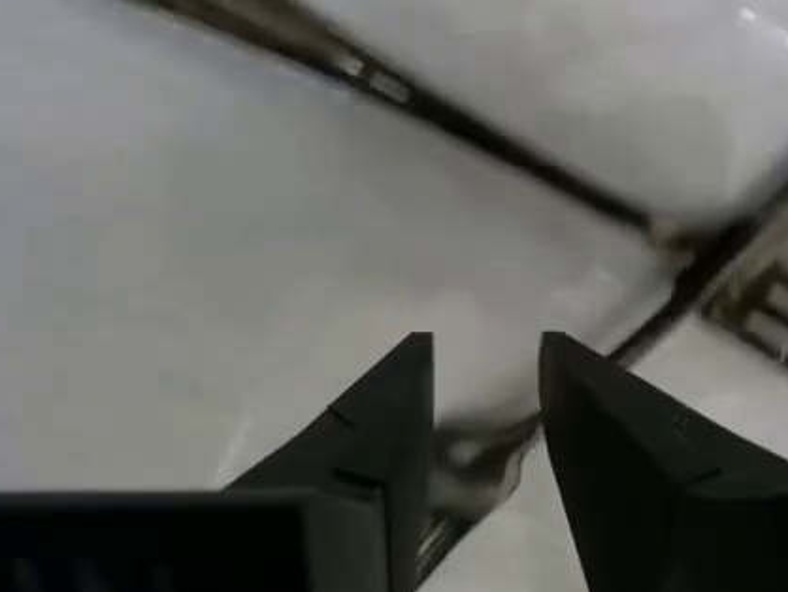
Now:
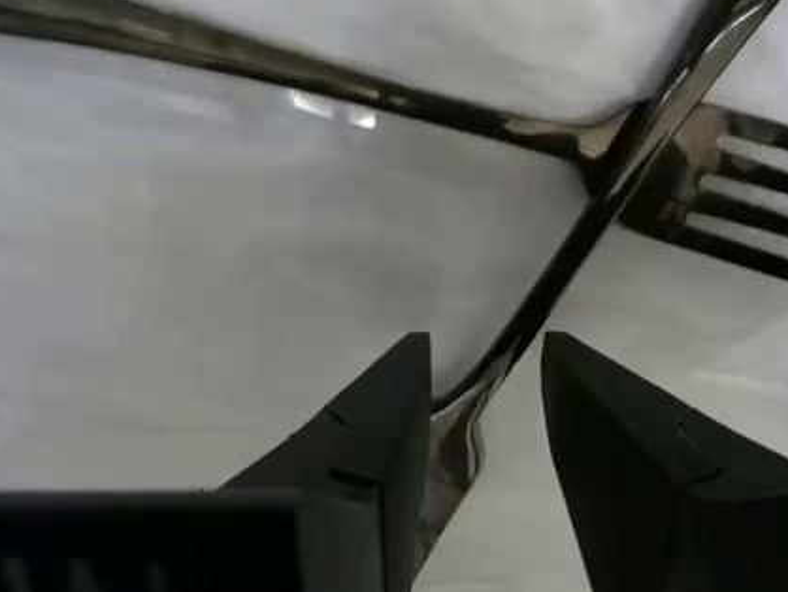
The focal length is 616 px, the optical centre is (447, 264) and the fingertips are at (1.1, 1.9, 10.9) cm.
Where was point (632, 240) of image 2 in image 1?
[704, 328]
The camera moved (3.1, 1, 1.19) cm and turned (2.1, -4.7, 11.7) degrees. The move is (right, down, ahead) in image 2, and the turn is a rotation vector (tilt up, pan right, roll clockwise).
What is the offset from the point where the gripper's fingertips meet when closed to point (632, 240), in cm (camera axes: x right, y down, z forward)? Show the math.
Same point in image 1: (704, 328)
Lens distortion: small
Without the rotation = (704, 328) rotated by (-2.1, 4.7, -11.7) degrees = (777, 293)
Shift in x = 777 - 632 = 145 px
Pixels from centre = 777 - 447 = 330 px
Depth = (focal length * move right - pixels from centre * move ahead) / shift = (616 * 3.1 - 330 * 1.19) / 145 = (1909.6 - 392.7) / 145 = 1516.9 / 145 = 10.5 cm
Right of the camera = (x - centre x) * depth / focal length = (632 - 447) * 10.5 / 616 = 3.2 cm
Down from the camera = (y - centre y) * depth / focal length = (240 - 264) * 10.5 / 616 = -0.4 cm
From the fingertips = (right, down, depth) - fingertips = (3.2, -0.4, 10.5) - (1.1, 1.9, 10.9) = (2.1, -2.3, -0.4) cm
Between the fingers? no
